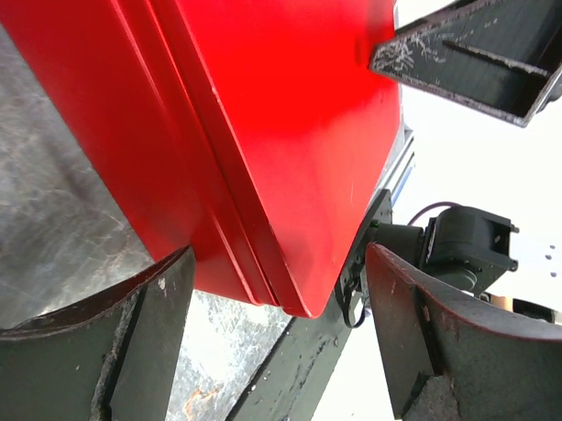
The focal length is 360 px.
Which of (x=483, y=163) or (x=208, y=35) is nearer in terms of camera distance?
(x=208, y=35)

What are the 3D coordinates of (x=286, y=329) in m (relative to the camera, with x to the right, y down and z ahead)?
(0.005, 0.099, 0.298)

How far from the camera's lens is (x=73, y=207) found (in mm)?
140

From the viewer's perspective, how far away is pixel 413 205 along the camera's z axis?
685 millimetres

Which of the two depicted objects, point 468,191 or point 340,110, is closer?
point 340,110

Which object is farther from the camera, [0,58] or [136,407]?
[0,58]

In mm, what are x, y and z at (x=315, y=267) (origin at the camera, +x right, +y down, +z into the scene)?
(15, 24, 150)

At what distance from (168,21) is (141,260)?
115 millimetres

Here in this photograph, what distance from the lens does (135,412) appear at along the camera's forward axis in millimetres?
89

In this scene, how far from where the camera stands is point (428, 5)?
1.736ft

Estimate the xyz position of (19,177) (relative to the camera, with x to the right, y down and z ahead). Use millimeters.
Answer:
(-90, -12, 123)

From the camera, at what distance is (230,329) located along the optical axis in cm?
23.2

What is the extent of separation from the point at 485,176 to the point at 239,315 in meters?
0.58

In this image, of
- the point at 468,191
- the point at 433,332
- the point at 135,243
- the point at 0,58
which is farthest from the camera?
the point at 468,191

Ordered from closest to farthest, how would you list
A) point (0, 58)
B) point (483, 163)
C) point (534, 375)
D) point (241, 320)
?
1. point (534, 375)
2. point (0, 58)
3. point (241, 320)
4. point (483, 163)

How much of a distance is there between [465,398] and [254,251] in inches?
3.16

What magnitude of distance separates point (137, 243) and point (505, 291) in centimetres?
35.9

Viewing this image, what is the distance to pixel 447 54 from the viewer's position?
175 mm

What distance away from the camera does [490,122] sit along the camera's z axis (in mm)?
584

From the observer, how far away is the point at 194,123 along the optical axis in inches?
4.05

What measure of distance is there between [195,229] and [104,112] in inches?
2.02

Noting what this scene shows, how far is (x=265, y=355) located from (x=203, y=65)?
0.23 metres

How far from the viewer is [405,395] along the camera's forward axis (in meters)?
0.10
